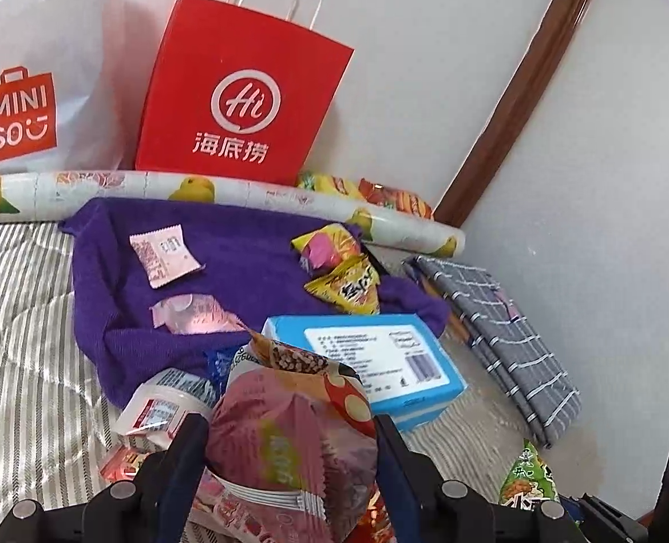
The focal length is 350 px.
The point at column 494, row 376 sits four hundred seventeen millimetres from the camera.
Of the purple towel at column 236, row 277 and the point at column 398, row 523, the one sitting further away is the purple towel at column 236, row 277.
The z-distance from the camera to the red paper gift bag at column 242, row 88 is three hundred sixty-nine millimetres.
